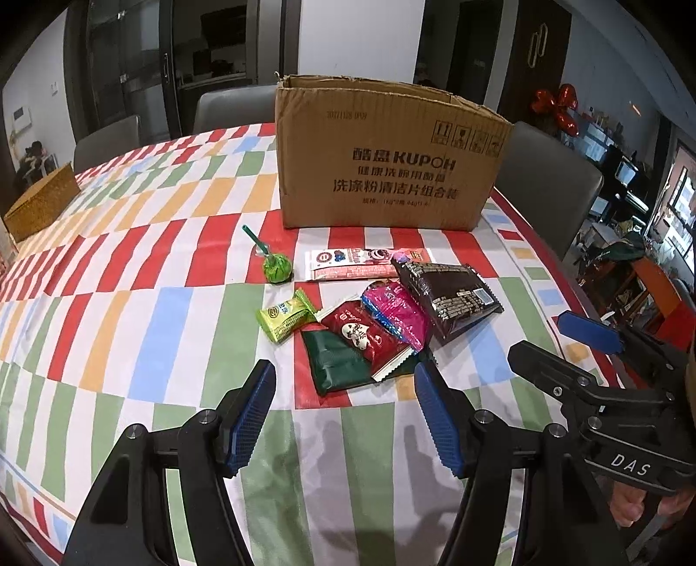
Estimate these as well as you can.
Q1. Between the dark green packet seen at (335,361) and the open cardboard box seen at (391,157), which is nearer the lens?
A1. The dark green packet

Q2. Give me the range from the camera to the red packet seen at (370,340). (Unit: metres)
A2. 0.165 m

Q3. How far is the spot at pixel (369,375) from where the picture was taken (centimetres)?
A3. 17.2 cm

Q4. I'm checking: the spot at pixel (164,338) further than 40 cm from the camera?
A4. No

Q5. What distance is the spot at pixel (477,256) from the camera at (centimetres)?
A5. 27.4 cm

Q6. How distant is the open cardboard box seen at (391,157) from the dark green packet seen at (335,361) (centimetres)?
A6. 18.2 cm

